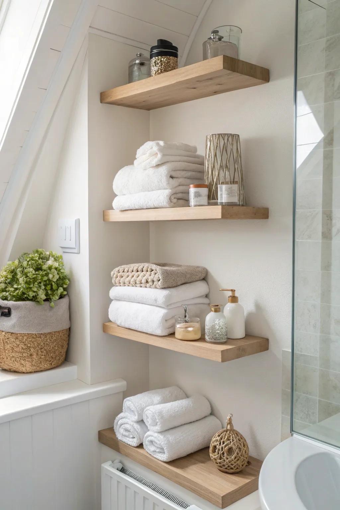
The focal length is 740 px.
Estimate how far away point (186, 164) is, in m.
2.545
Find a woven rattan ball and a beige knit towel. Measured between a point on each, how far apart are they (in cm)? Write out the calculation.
Woven rattan ball: at (229, 449), depth ≈ 241.2 cm
Beige knit towel: at (156, 274), depth ≈ 255.6 cm
Gap across the image ≈ 61.7 cm
Depth gap = 255.6 - 241.2 = 14.4 cm
Distance = √(gap across the image² + depth gap²) = √(61.7² + 14.4²) = 63.4 cm
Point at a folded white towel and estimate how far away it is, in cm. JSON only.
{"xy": [152, 316], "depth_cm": 256.3}
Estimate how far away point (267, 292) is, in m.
2.483
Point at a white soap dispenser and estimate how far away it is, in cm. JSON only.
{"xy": [234, 316], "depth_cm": 246.4}
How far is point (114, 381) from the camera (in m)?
2.847
